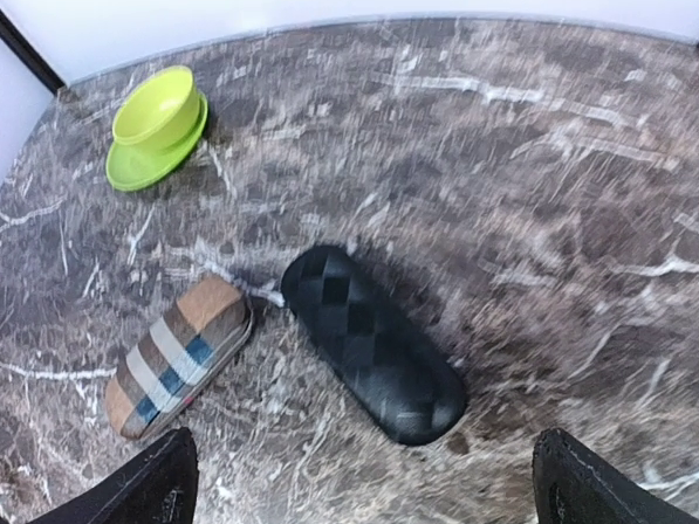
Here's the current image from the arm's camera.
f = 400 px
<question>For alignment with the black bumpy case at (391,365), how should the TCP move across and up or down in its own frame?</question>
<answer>1.6 centimeters to the right; 7.4 centimeters down</answer>
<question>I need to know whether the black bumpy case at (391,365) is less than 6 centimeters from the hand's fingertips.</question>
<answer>No</answer>
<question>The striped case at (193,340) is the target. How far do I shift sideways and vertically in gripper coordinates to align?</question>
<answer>12.4 centimeters to the left; 8.5 centimeters down</answer>
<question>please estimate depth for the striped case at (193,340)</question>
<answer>Around 26.9 centimeters</answer>
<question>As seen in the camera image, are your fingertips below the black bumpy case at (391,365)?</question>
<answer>Yes</answer>
